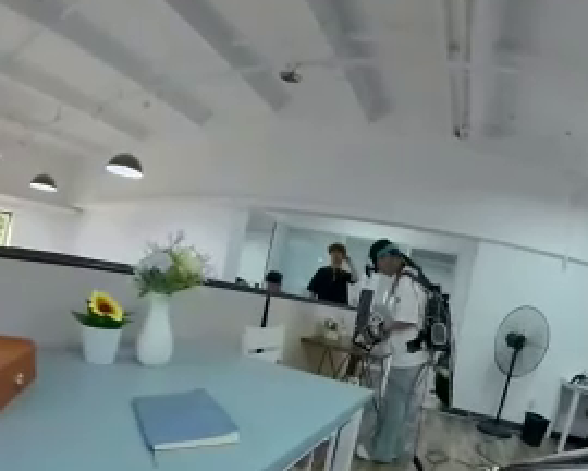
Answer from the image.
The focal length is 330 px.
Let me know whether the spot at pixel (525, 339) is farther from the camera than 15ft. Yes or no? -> no
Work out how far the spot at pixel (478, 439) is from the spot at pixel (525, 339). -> ~4.0ft
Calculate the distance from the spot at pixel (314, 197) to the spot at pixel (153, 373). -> I'd say 12.7ft.
